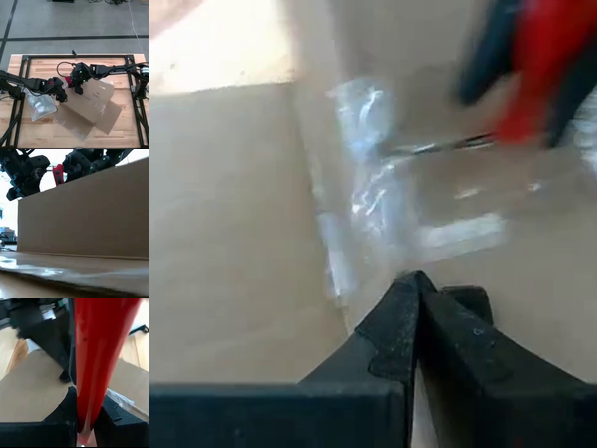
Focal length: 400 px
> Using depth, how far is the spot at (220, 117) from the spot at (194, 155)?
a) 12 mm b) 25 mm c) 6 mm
b
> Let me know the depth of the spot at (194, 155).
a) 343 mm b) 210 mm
b
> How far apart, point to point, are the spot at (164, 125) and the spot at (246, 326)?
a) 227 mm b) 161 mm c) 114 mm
c
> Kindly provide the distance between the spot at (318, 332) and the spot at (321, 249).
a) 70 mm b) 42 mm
b
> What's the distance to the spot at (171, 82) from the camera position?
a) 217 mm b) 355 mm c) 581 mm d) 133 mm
a
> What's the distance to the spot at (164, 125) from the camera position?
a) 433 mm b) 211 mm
b
